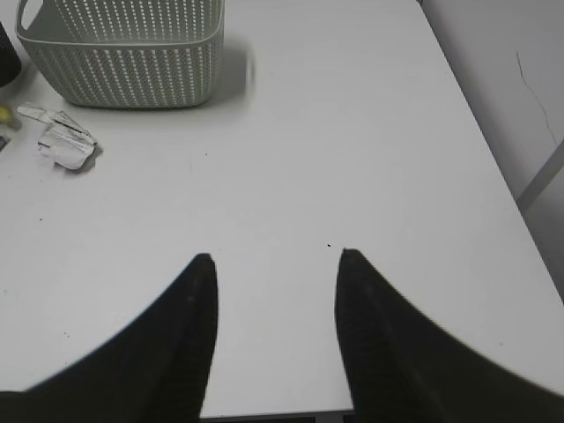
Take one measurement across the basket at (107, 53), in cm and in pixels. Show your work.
Actual span ≈ 18.8 cm
Edges: (29, 54), (221, 54)
Apparent span = 221 − 29 = 192 px
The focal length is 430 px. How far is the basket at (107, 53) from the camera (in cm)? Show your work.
Distance from the camera = focal length × actual span ÷ apparent span = 430 × 18.8 ÷ 192 = 42.1 cm
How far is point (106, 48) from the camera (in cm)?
41.6
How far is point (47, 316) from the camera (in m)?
0.343
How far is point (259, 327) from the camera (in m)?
0.341
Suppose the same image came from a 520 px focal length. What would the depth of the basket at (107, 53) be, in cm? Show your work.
Distance from the camera = focal length × actual span ÷ apparent span = 520 × 18.8 ÷ 192 = 50.9 cm
